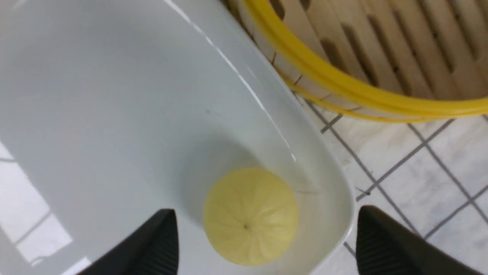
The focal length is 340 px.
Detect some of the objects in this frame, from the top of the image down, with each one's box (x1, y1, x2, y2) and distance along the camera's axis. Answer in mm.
yellow basket: [229, 0, 488, 123], 165 mm
white plastic tray: [0, 0, 354, 275], 223 mm
yellow round object: [204, 168, 299, 266], 184 mm

